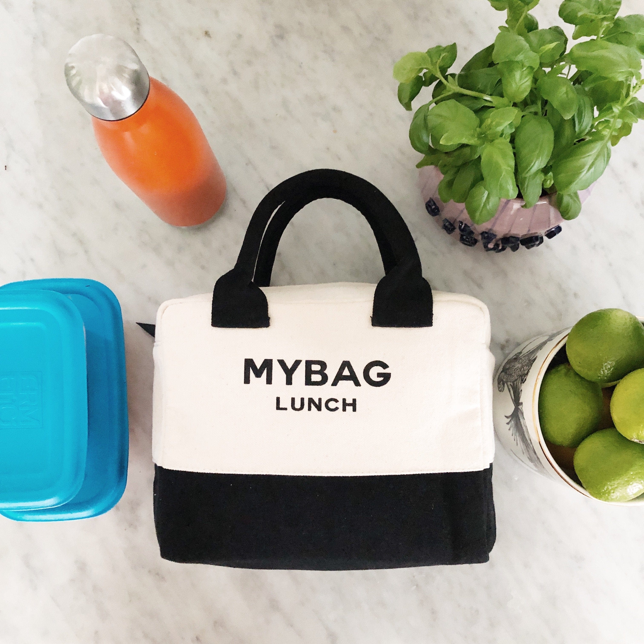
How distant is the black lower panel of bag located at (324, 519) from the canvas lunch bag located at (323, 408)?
Roughly 7.5 centimetres
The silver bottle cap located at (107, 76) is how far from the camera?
Roughly 40.2 centimetres
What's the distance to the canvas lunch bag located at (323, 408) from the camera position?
Roughly 45.1 centimetres
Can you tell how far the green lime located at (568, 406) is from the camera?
Roughly 43.7 centimetres
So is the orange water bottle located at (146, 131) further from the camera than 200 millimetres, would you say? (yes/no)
Yes
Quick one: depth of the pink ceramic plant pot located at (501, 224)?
Roughly 49.3 centimetres
